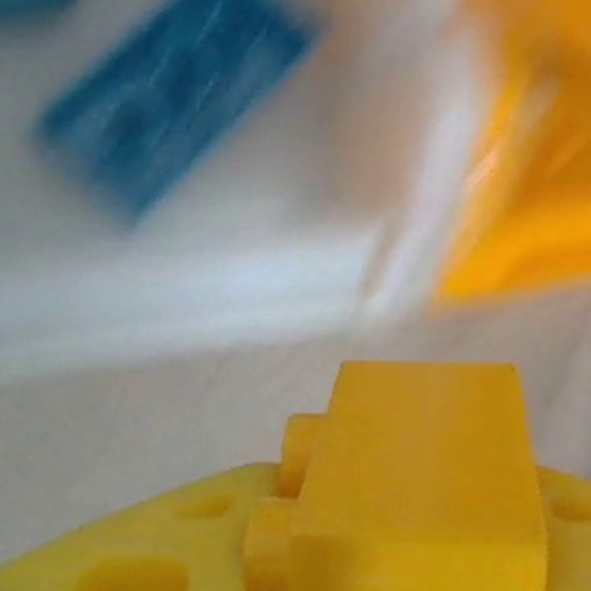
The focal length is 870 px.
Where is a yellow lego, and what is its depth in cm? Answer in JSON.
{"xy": [433, 574], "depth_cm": 6.2}
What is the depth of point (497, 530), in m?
0.063
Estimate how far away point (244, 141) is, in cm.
22.2
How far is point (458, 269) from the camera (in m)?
0.192
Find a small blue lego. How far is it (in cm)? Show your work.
Location: (222, 42)
Edges: (131, 35), (226, 133)
Size in pixels = sqrt((226 - 131)^2 + (133 - 35)^2) = 136 px
Actual size: about 3.1 cm
Depth = focal length * actual size / size in pixels = 870 * 3.1 / 136 = 19.8 cm
